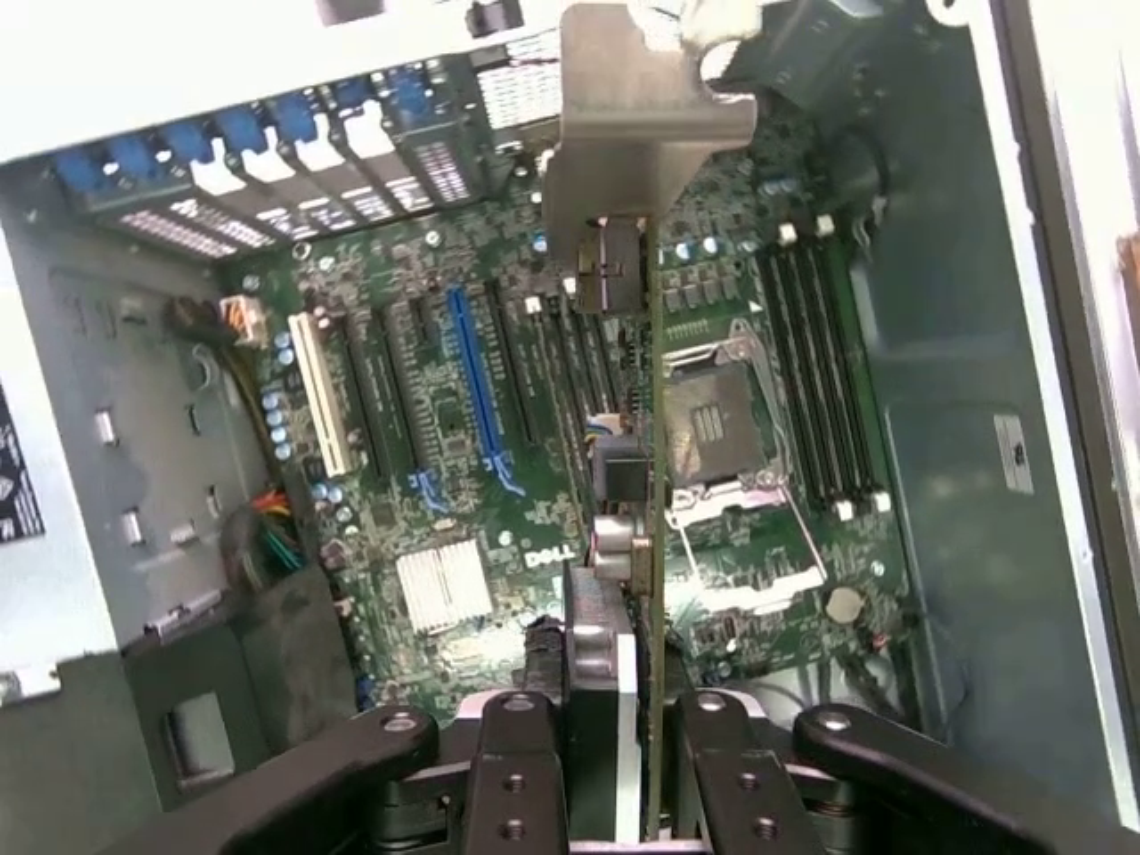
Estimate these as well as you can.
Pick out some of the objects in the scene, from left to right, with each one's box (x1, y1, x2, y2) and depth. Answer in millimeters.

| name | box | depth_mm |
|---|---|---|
| green computer motherboard | [228, 114, 907, 720] | 367 |
| silver heatsink | [397, 540, 493, 632] | 372 |

